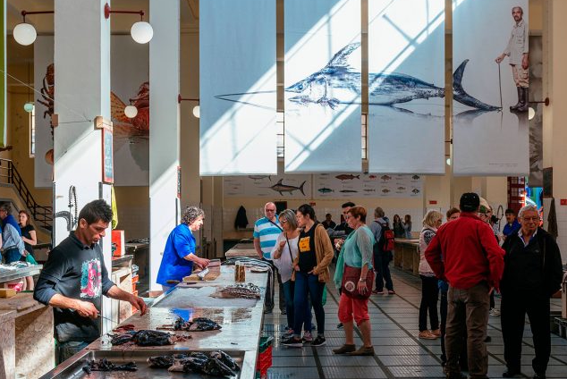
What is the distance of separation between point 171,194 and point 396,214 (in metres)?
11.4

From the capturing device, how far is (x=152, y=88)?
14094 millimetres

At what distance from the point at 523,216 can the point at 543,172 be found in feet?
26.5

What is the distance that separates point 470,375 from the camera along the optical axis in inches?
247

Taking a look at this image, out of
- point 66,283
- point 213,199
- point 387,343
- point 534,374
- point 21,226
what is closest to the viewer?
point 66,283

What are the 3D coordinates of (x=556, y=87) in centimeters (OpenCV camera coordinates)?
(549, -206, 1402)

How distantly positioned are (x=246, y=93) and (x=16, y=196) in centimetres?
874

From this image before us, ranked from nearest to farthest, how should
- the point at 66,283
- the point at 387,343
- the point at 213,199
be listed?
the point at 66,283 < the point at 387,343 < the point at 213,199

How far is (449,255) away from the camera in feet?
20.9

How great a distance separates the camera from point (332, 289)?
14937mm

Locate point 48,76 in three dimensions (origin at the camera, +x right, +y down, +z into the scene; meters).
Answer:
(-5.56, -2.68, 16.88)

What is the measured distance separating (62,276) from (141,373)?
111cm

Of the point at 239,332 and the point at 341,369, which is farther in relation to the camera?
the point at 341,369

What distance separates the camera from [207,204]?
73.4 ft

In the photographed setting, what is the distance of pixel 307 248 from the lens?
7923 mm

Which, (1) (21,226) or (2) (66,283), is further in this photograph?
(1) (21,226)

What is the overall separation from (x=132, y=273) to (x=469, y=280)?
21.6ft

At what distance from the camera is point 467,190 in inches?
980

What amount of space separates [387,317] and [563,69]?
691 centimetres

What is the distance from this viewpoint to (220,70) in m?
14.1

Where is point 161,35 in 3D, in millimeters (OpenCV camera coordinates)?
(-2422, -3065, 14094)

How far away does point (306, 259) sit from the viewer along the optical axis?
26.2 ft

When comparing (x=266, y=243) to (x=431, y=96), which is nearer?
(x=266, y=243)
